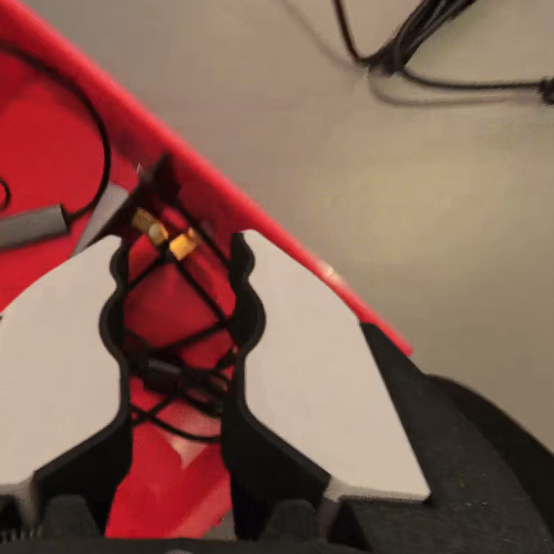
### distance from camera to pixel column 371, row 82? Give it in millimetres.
Close to 283 millimetres.

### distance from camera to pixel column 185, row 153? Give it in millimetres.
Close to 181 millimetres.

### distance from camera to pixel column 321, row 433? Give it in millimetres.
Close to 74 millimetres.

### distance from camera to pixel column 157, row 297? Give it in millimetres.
Close to 285 millimetres.

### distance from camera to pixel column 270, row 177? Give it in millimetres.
Close to 285 millimetres.

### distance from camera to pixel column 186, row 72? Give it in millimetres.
Close to 278 millimetres.

